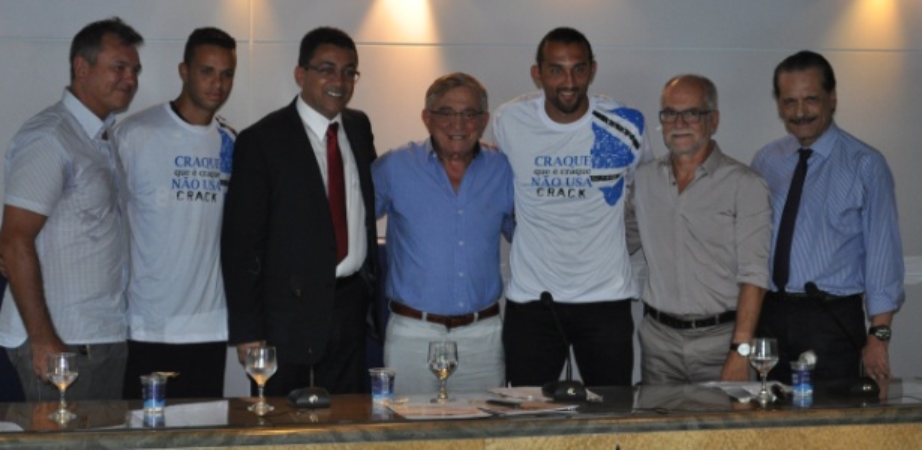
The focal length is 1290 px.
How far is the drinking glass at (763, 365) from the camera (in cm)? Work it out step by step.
Edges: (755, 337), (766, 404)
Real span ~ 19.4 cm
Span in the image = sqrt((766 - 755)**2 + (404 - 337)**2) = 68 px
Distance from the camera = focal length * real span / span in the image = 1290 * 19.4 / 68 = 368.0 cm
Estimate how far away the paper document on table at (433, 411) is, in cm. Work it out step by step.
Edges: (392, 411), (486, 412)
Real span ~ 25.1 cm
Span in the image = sqrt((486 - 392)**2 + (412 - 411)**2) = 94 px
Distance from the camera = focal length * real span / span in the image = 1290 * 25.1 / 94 = 344.5 cm
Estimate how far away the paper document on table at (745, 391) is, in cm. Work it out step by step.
Edges: (701, 386), (789, 386)
Real span ~ 26.1 cm
Span in the image = 789 - 701 = 88 px
Distance from the camera = focal length * real span / span in the image = 1290 * 26.1 / 88 = 382.6 cm
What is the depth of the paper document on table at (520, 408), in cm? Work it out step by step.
Edges: (477, 407), (577, 408)
Real span ~ 27.2 cm
Span in the image = sqrt((577 - 477)**2 + (408 - 407)**2) = 100 px
Distance from the camera = focal length * real span / span in the image = 1290 * 27.2 / 100 = 350.9 cm
